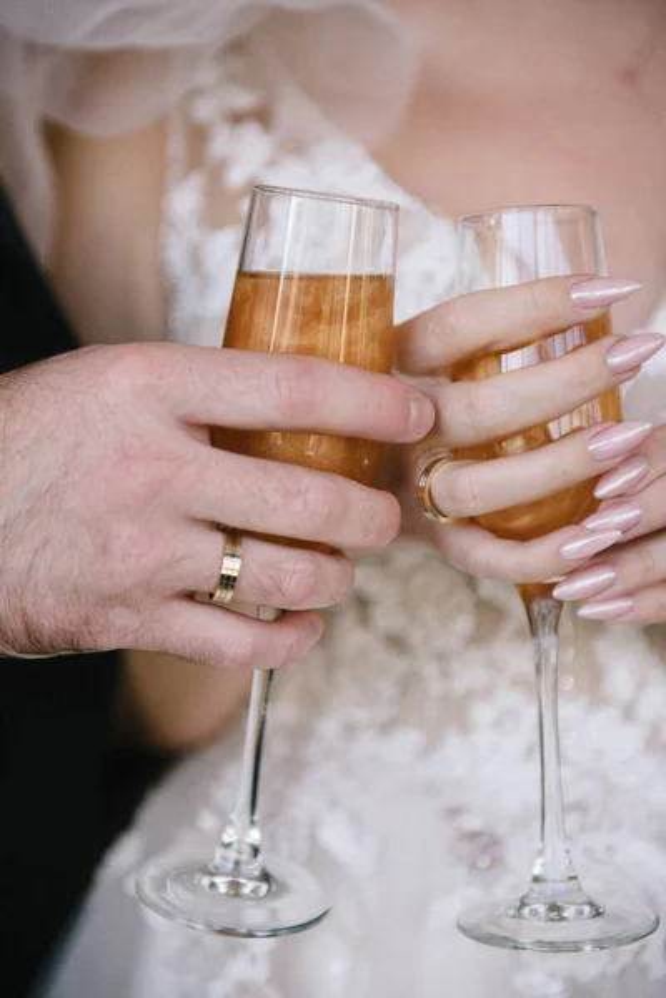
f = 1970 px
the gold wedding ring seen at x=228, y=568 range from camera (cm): 56
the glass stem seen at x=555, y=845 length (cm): 10
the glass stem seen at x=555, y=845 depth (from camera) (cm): 62
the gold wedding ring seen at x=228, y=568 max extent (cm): 2
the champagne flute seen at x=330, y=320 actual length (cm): 22
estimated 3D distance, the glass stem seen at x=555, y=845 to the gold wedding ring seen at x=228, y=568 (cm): 14
